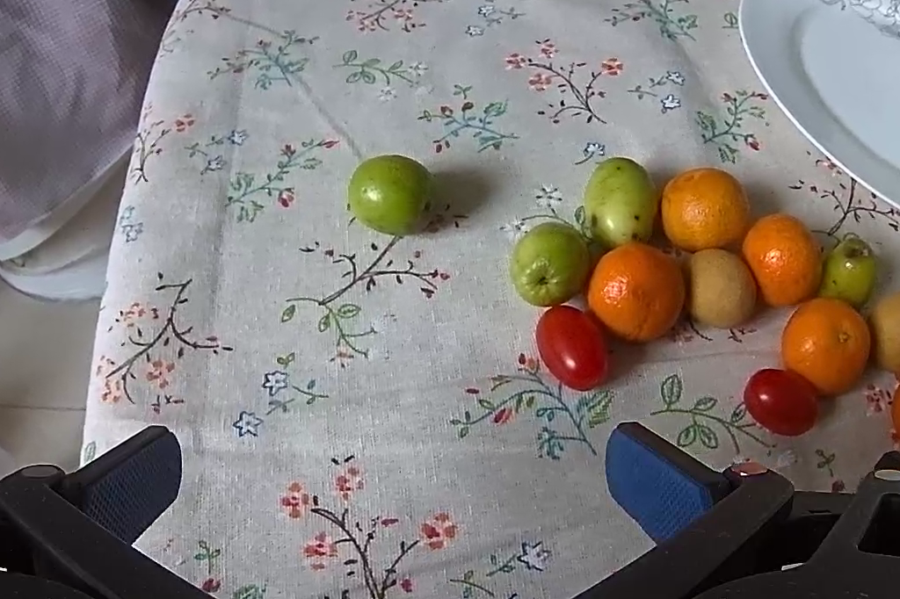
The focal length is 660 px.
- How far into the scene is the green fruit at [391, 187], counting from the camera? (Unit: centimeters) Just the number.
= 22.9
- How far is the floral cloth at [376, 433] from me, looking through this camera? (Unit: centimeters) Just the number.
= 20.4
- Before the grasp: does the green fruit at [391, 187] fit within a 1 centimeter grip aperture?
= no
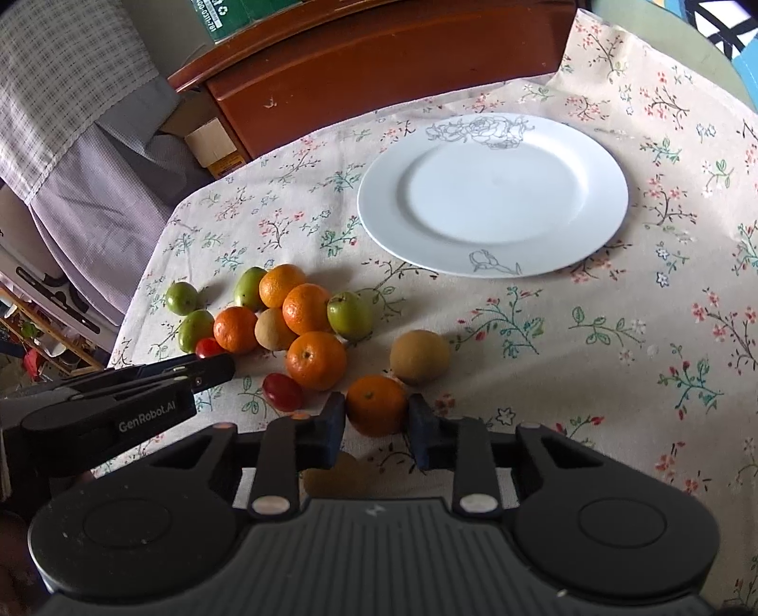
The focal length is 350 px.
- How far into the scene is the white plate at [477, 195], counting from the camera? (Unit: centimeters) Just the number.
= 23.7
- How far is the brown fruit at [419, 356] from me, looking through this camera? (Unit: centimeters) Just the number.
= 16.3
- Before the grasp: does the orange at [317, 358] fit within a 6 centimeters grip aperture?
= yes
